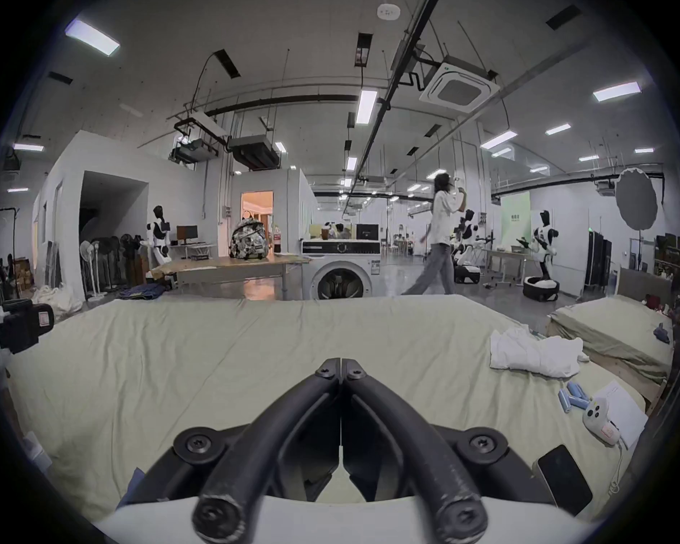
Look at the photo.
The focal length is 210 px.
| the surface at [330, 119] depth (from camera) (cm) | 582.7 |
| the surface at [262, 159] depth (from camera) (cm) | 519.5 |
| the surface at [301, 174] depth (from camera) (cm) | 634.1 |
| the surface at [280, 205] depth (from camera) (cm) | 614.5 |
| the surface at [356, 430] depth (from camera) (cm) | 7.5 |
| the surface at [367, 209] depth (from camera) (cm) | 775.7 |
